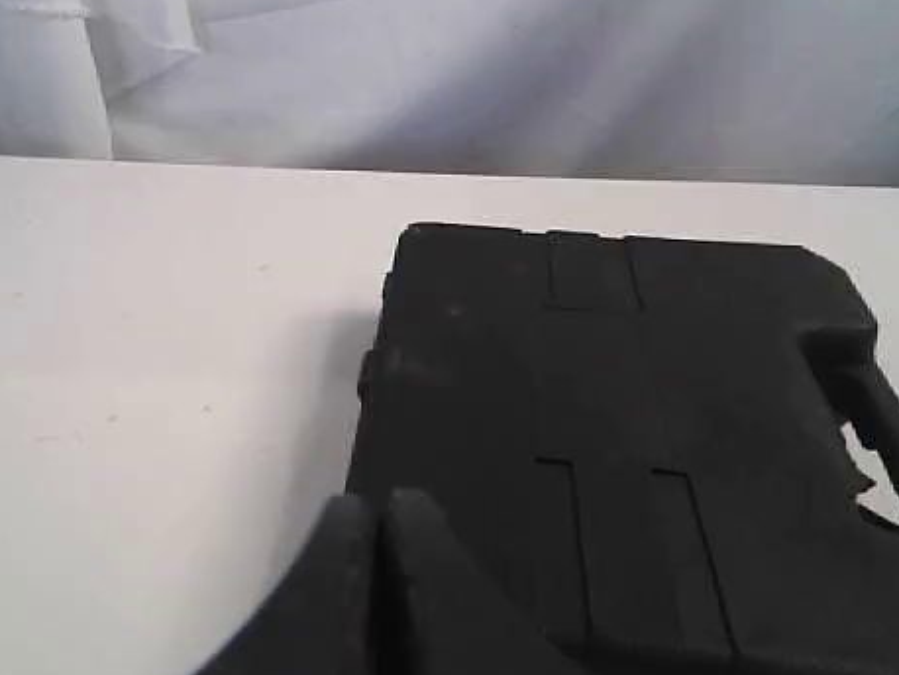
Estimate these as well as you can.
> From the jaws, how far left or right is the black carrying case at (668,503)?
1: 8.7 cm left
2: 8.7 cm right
2
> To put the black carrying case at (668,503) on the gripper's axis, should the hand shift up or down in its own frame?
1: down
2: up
1
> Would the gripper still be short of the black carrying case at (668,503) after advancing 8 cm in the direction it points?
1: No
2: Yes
2
